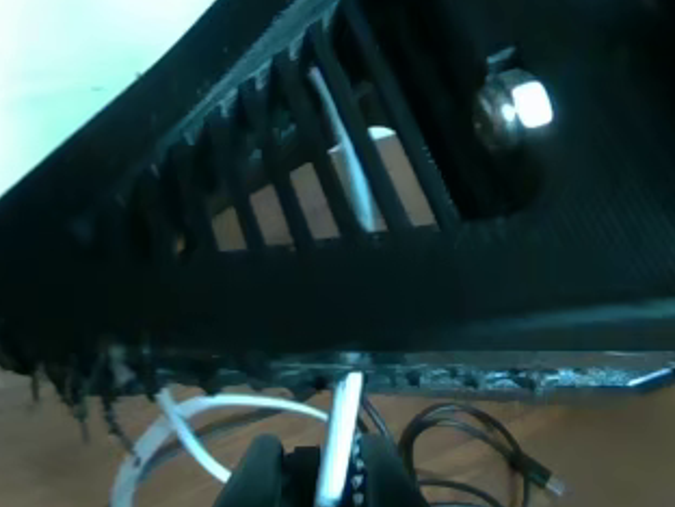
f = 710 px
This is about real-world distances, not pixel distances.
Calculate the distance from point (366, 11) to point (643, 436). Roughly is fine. 23 inches.
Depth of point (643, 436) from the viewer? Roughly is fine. 23 inches.
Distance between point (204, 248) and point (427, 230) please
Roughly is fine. 1 inch.
